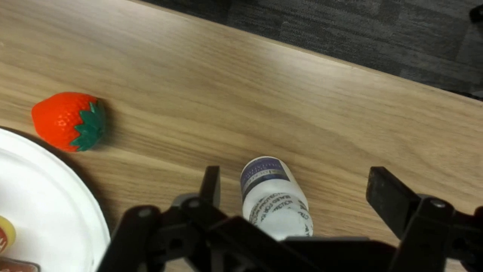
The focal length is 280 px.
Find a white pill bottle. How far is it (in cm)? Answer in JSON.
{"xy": [276, 205], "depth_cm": 17.1}
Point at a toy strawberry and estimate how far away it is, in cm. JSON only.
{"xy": [68, 115], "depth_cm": 19.4}
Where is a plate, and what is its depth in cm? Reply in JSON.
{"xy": [49, 205], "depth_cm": 24.9}
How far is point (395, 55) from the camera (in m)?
1.321
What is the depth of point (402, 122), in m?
0.248
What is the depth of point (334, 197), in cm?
26.3
